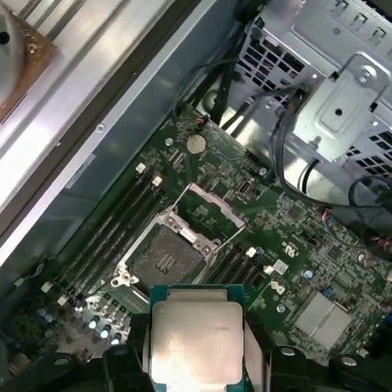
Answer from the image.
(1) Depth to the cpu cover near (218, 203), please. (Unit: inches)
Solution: 12.7 in.
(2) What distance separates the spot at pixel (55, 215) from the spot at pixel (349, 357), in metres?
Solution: 0.208 m.
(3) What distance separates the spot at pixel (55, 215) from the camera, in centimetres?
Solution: 24.0 cm.
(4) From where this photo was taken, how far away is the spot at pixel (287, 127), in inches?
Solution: 10.7 in.
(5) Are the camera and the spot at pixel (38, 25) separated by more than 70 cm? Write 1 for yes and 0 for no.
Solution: 0
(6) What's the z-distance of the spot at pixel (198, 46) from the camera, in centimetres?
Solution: 26.2 cm.
